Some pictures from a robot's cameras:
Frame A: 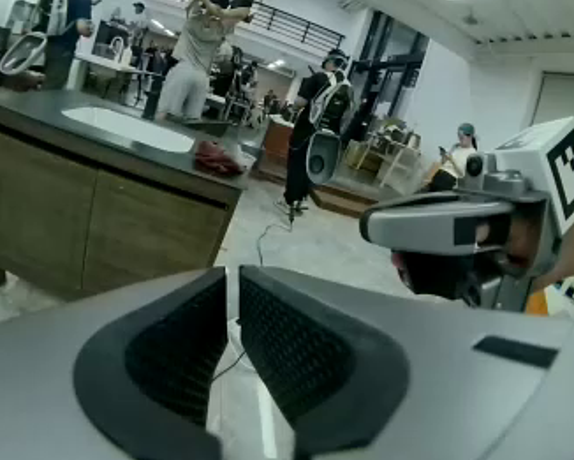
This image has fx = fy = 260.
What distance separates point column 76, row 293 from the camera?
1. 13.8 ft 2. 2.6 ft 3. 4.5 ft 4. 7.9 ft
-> 2.
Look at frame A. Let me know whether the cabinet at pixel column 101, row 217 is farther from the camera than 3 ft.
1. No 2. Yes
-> 1.
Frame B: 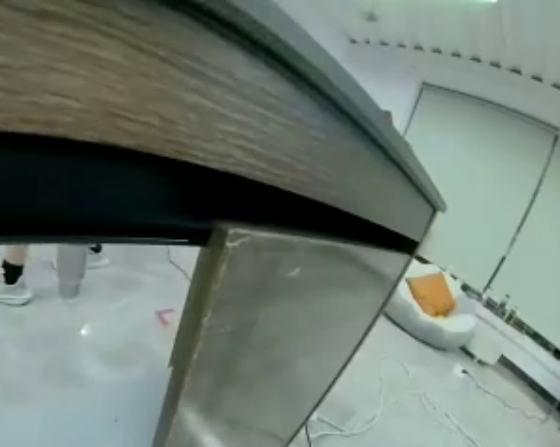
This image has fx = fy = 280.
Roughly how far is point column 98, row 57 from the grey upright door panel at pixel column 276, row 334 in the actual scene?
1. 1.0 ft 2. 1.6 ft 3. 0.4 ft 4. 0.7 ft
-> 4.
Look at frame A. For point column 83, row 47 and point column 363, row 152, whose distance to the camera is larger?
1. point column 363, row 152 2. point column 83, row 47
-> 1.
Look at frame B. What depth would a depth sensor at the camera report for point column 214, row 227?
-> 0.5 ft
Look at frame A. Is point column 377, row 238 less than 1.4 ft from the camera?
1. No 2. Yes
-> 2.
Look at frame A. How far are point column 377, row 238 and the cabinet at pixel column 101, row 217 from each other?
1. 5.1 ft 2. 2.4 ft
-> 2.
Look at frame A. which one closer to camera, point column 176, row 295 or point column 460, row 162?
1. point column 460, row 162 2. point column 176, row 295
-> 2.
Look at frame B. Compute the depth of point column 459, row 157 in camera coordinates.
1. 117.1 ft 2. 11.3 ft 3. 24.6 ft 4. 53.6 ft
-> 2.
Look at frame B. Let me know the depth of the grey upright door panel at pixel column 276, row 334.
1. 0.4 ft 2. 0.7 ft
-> 2.
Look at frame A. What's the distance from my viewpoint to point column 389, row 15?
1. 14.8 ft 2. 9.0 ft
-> 2.
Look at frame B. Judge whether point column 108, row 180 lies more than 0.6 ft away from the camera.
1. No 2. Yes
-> 1.
